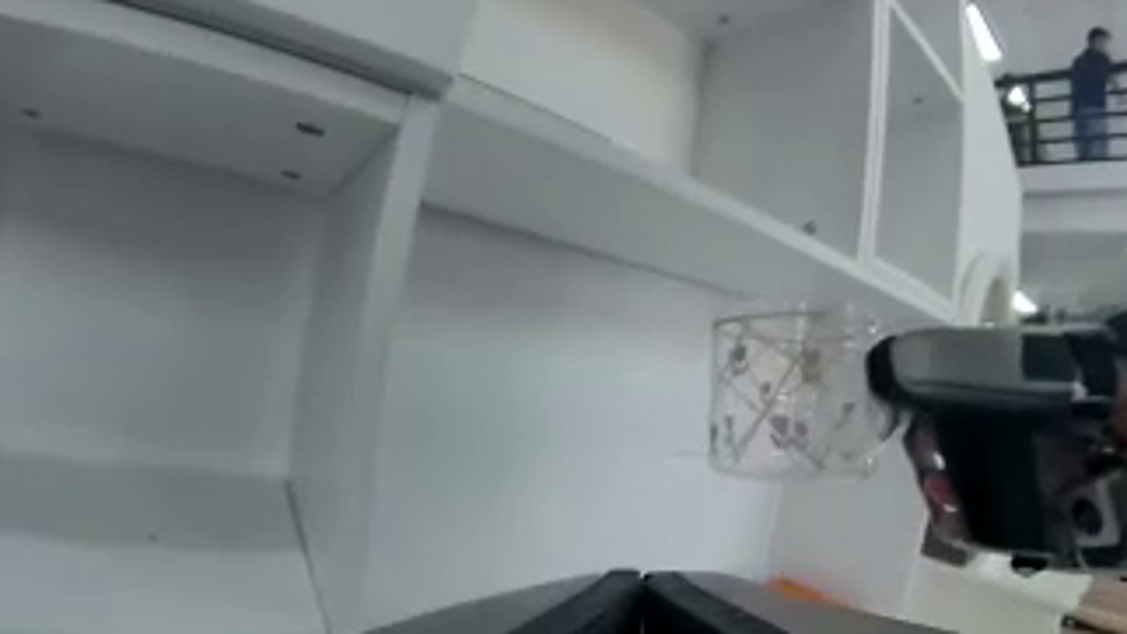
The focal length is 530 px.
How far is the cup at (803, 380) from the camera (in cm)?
23.1
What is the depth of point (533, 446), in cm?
54.8
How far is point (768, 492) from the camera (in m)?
0.815
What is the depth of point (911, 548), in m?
0.651
